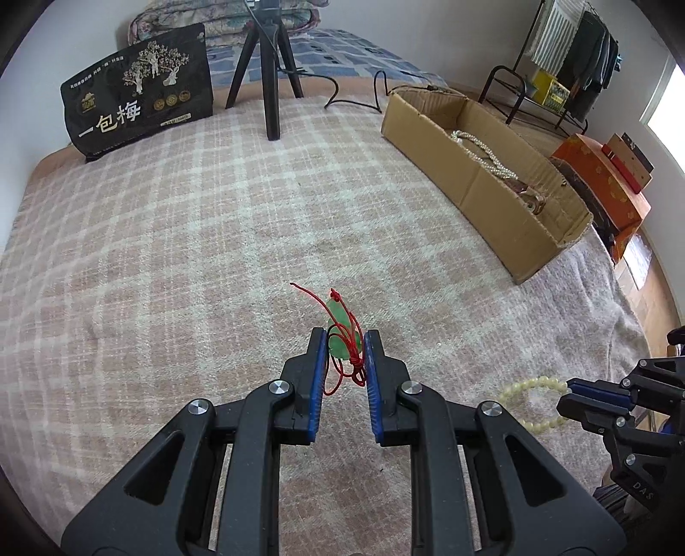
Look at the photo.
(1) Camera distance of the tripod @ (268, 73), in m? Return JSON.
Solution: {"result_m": 0.242}
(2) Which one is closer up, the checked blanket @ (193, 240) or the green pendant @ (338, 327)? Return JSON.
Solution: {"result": "green pendant"}
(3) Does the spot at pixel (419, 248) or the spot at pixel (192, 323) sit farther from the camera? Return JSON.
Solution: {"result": "spot at pixel (419, 248)"}
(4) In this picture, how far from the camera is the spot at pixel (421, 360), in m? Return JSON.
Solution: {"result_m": 0.170}
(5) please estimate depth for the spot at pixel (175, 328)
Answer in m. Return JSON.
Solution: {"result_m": 0.156}
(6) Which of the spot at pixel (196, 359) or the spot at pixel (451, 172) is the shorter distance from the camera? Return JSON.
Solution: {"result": "spot at pixel (196, 359)"}
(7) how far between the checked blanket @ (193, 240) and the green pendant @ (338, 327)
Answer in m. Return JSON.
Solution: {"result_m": 0.151}
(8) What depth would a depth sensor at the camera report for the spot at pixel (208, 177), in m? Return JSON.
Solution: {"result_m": 0.234}
